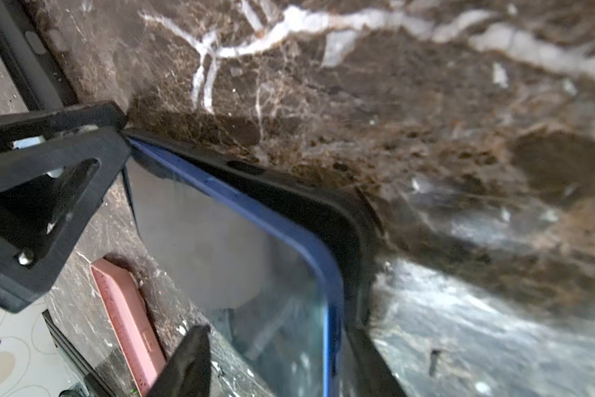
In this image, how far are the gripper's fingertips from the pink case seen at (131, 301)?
Approximately 8.1 inches.
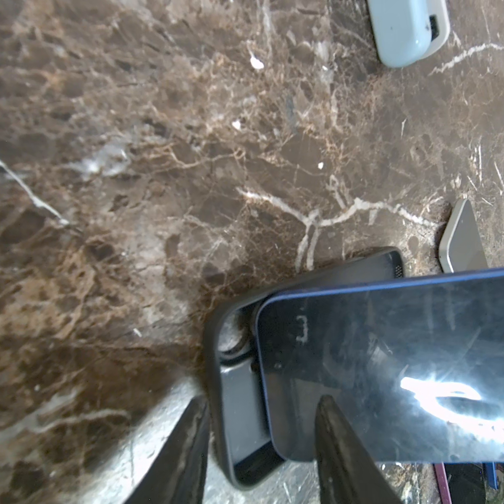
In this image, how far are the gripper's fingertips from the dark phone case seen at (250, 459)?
Approximately 1.8 inches.
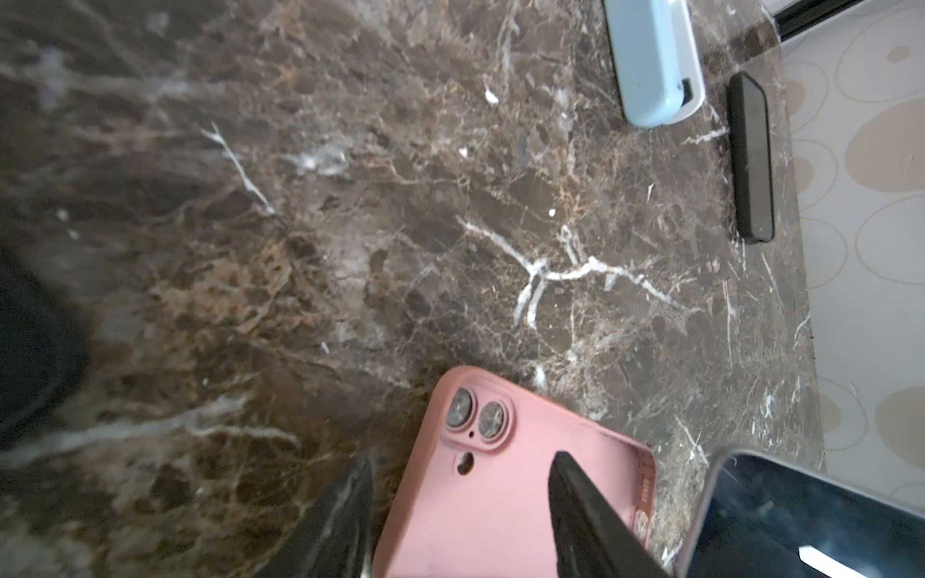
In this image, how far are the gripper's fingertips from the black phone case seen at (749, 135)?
Approximately 15.7 inches.
